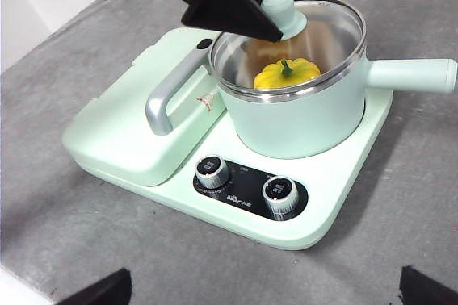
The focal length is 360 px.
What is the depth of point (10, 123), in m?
0.660
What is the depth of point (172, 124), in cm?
40.9
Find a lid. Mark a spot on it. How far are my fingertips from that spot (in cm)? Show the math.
Where the fingertips would meet: pixel (267, 279), depth ≈ 12.3 cm
Lid: pixel (331, 42), depth ≈ 38.7 cm
Ahead = object depth - fingertip depth = 38.7 - 12.3 = 26.4 cm
Right of the fingertips ≈ 6.9 cm
Down from the fingertips ≈ -18.9 cm
Distance = sqrt(ahead^2 + right^2 + down^2) = sqrt(26.4^2 + 6.9^2 + (-18.9)^2) = 33.2 cm
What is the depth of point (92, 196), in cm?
50.3
